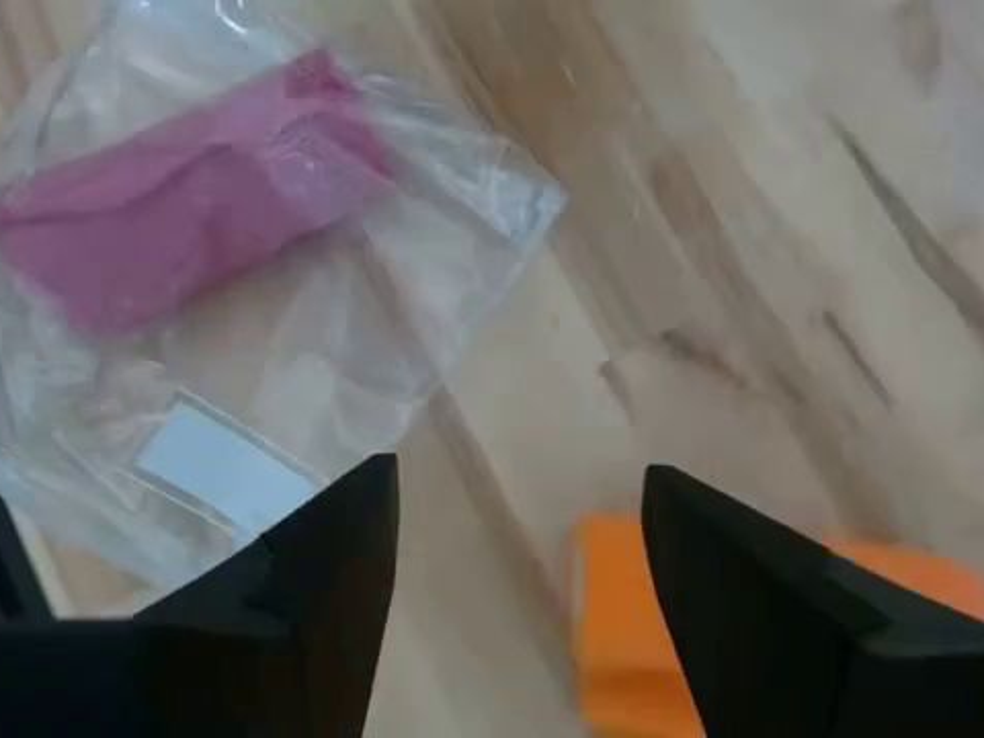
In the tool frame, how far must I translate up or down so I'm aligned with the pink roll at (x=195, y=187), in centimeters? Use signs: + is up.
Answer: 3.6
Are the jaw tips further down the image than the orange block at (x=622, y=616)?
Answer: no
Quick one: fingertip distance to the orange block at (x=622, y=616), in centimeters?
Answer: 7.8
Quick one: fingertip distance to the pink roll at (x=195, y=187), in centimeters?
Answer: 16.6
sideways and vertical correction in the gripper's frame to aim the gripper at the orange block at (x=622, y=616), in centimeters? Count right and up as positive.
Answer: (2.9, -6.1)
